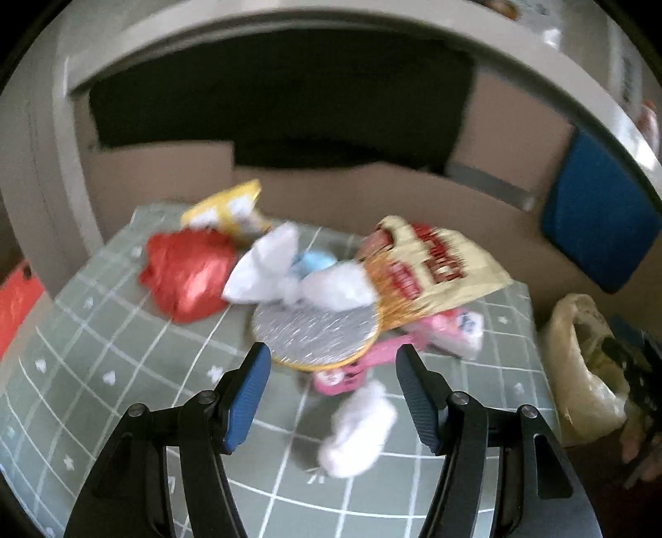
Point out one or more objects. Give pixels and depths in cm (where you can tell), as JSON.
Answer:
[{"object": "cream-and-red snack bag", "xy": [435, 272], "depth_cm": 23.0}, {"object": "red wrapper", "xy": [186, 277], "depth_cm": 18.3}, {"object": "silver foil disc", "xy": [314, 331], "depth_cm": 19.0}, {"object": "green grid mat", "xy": [83, 397]}, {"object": "pink wrapper", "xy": [352, 368], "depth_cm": 18.2}, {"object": "crumpled white tissue", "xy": [360, 431], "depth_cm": 12.8}]

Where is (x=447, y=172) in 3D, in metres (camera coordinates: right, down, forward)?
(0.150, -0.137, 0.285)

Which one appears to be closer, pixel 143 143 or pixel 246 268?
pixel 246 268

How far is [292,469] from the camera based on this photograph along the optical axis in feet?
0.430

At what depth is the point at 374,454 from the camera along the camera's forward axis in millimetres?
127

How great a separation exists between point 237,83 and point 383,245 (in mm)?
268

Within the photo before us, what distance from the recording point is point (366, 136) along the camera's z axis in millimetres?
253

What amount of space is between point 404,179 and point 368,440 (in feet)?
0.927

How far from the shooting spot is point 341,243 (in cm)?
32.9

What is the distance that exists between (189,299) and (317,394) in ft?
0.412

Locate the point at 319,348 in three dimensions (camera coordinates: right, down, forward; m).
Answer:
(-0.009, 0.051, 0.181)

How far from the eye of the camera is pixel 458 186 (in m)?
0.280

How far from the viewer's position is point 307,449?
0.472 feet

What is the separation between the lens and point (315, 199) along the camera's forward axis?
0.334 meters

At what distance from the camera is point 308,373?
18.8cm

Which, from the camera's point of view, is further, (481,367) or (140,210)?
(140,210)

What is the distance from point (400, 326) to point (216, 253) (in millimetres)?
180

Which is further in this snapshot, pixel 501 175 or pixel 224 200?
pixel 501 175
